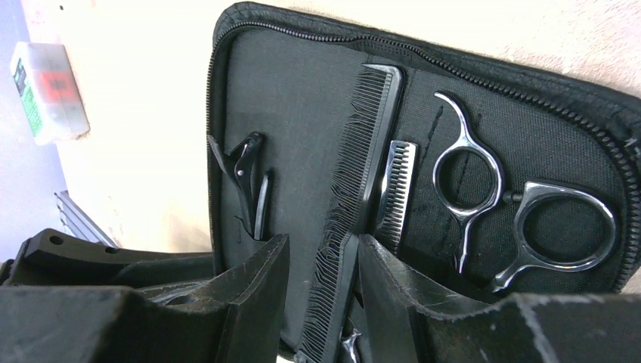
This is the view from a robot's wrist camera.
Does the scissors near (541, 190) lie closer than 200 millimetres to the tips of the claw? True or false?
True

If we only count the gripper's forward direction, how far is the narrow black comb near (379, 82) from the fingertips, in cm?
4.1 centimetres

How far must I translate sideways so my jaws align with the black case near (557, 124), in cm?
Right 7.5 centimetres

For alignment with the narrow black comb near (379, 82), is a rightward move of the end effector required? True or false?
True

